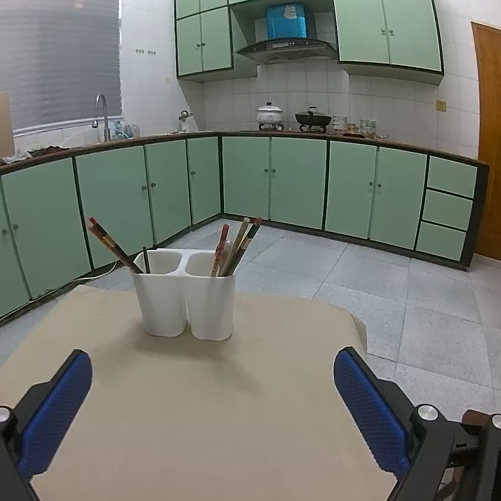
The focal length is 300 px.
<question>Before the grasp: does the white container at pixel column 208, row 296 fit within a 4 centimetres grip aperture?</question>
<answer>Nope.</answer>
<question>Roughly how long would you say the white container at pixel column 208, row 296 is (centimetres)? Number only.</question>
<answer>13.5</answer>
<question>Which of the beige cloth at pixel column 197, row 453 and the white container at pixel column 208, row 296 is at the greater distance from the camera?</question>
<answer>white container</answer>
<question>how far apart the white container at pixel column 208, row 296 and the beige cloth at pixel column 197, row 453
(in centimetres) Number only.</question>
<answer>20.9</answer>
